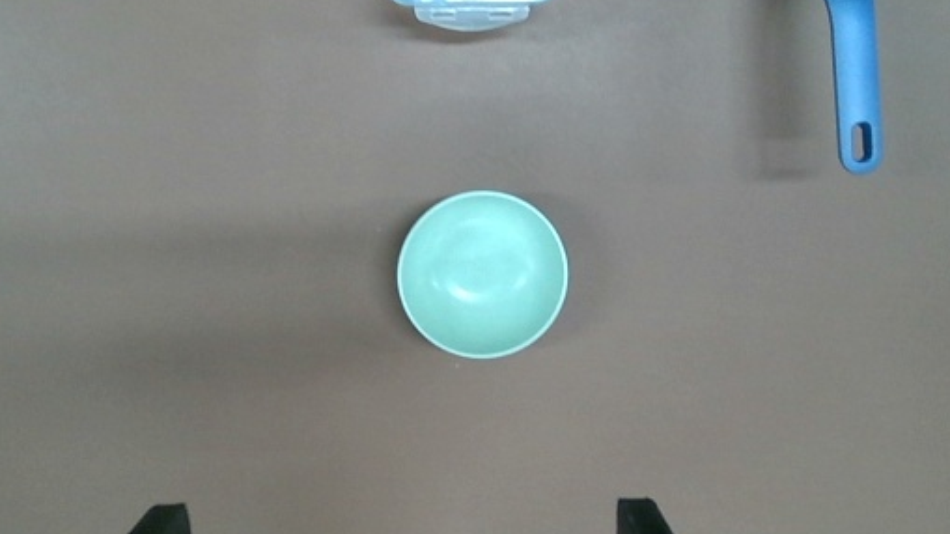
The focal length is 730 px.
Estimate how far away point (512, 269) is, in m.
0.615
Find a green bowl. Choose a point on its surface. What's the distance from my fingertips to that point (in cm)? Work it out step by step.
Where the fingertips would meet: at (405, 514), depth: about 16.4 cm
Green bowl: at (482, 262), depth: about 61.4 cm
Ahead = object depth - fingertip depth = 61.4 - 16.4 = 45.0 cm
Right of the fingertips: about 3.6 cm
Down from the fingertips: about -5.0 cm
Distance = sqrt(ahead^2 + right^2 + down^2) = sqrt(45.0^2 + 3.6^2 + (-5.0)^2) = 45.4 cm
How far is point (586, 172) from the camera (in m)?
0.606
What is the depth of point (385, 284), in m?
0.620
